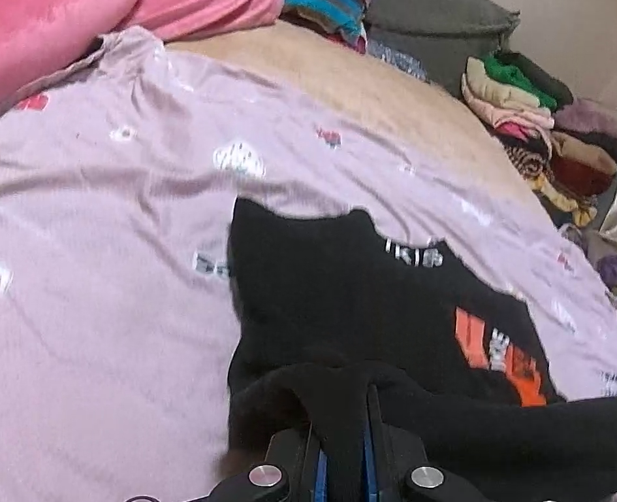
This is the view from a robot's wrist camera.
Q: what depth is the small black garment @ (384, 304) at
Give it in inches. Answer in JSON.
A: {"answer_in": 14.2}
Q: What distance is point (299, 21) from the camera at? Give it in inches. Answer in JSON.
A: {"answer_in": 57.9}
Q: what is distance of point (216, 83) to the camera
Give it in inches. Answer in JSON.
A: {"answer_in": 24.2}
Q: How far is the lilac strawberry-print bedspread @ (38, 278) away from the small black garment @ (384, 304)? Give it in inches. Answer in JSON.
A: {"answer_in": 11.5}
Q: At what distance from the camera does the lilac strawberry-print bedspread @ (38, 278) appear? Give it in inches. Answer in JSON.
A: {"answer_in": 9.6}
